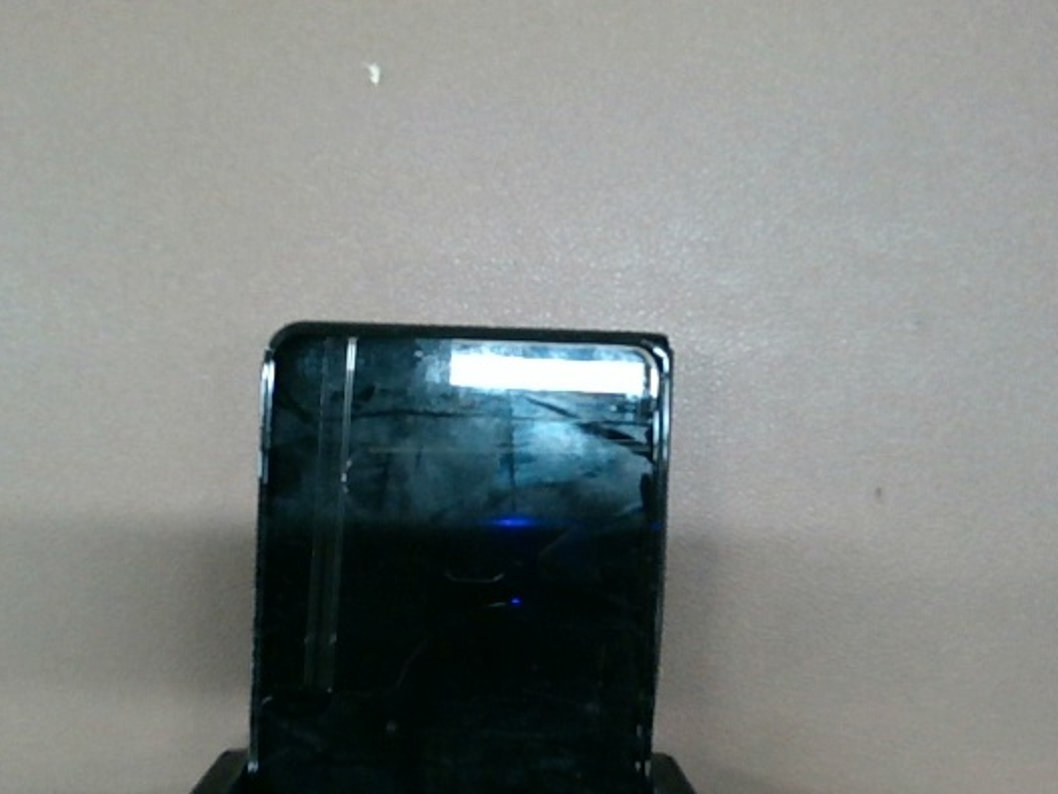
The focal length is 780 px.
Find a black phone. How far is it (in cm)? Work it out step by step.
Pixel: (462, 482)
Edges: (256, 640), (655, 653)
Span in pixels = √((655 - 256)² + (653 - 640)²) = 399 px
Actual span ≈ 6.7 cm
Distance from the camera = focal length × actual span / span in pixels = 780 × 6.7 / 399 = 13.1 cm
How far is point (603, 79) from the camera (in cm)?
14.0
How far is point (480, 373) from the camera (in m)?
0.127
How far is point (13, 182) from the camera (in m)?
0.145
